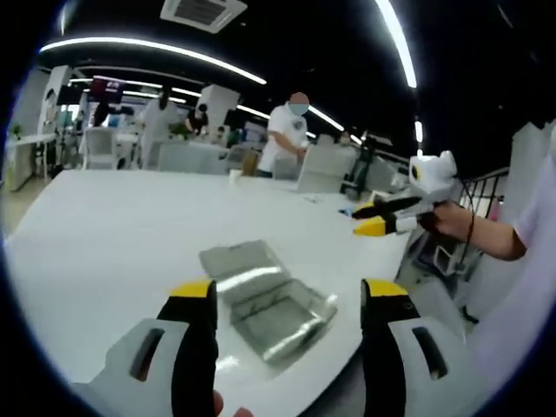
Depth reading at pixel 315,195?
About 144.0 centimetres
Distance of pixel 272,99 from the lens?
About 484.8 centimetres
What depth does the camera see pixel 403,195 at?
About 28.8 centimetres
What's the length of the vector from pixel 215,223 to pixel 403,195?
About 53.9 centimetres
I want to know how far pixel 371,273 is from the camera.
About 53.2 centimetres
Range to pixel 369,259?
About 62.9 centimetres
